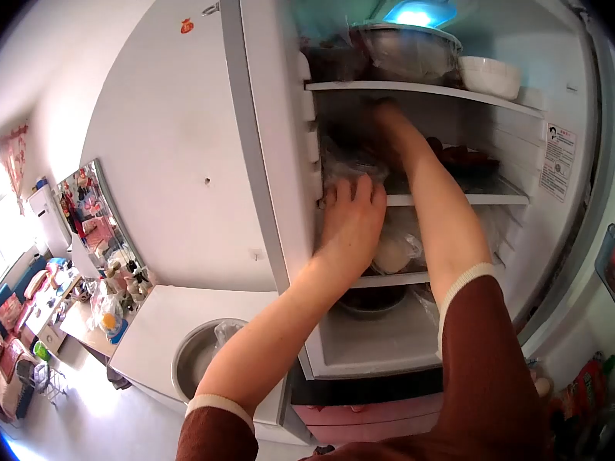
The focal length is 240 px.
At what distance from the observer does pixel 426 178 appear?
0.288 meters

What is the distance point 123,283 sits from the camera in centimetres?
107.9

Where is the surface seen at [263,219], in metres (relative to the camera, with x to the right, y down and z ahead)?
(-0.048, -0.012, 0.257)

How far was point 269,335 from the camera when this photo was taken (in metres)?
0.237

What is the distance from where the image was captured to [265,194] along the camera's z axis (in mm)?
241

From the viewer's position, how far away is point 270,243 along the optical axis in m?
0.275

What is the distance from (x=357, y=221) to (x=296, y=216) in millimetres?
77

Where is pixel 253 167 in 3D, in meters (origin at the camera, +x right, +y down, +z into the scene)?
(-0.053, -0.063, 0.225)

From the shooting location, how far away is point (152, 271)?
3.388 feet

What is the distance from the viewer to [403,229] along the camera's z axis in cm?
39.0

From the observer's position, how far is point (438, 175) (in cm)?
27.6

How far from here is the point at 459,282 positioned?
0.215m

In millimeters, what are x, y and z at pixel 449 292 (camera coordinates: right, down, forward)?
(157, 67, 222)
